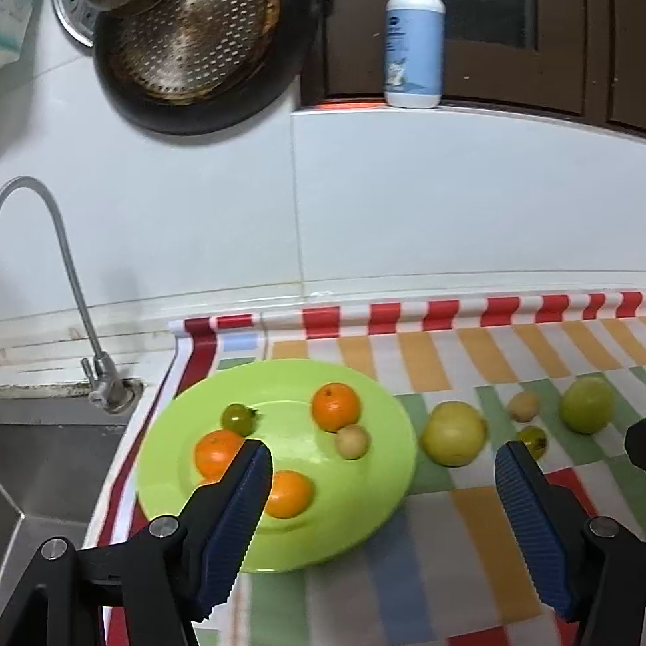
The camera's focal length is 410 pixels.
If the green apple at (587, 405) and the large yellow fruit at (453, 432) were packed into a tray keeping their left-to-right order from the photo, which end would the large yellow fruit at (453, 432) go in, left or right?
A: left
B: right
Answer: A
Turn this picture upside down. Is the large yellow fruit at (453, 432) then on the right or left of the green apple at (587, 405)?
A: left
B: right
Answer: B
